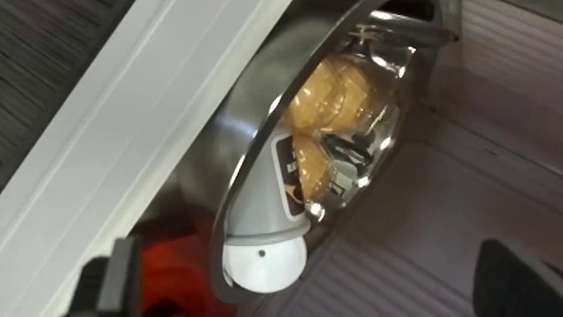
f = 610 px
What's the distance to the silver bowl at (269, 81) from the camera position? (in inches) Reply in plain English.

The silver bowl at (269, 81) appears at a camera distance of 10.7 in.

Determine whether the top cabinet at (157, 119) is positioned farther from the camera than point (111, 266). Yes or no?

yes

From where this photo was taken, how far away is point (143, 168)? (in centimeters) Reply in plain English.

Point (143, 168) has a depth from the camera of 26.3 cm.

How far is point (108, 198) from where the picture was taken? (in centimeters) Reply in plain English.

From where the picture was taken, point (108, 198) is about 26.3 cm away.

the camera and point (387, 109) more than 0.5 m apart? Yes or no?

no

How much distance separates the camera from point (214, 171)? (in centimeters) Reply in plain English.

In this image, the depth of point (214, 171) is roughly 28.1 cm.

